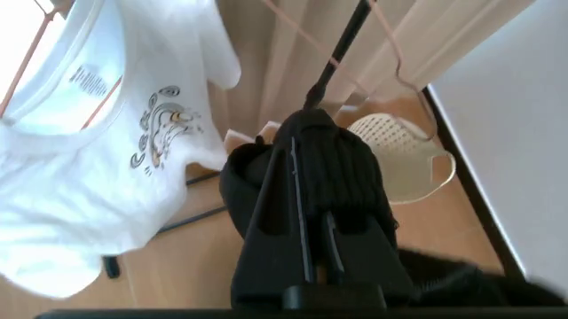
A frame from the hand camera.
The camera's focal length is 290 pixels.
In the comparison between the surface at x=209, y=32 and the surface at x=483, y=143, the closer to the camera is the surface at x=209, y=32.
The depth at the surface at x=224, y=282 is 1.2 m.
The surface at x=454, y=190 is at a depth of 1.5 m.
Along the camera's viewing axis, the surface at x=428, y=192 is 1.1 m out.
In this image, the depth of the surface at x=499, y=207 is roughly 1.3 m.
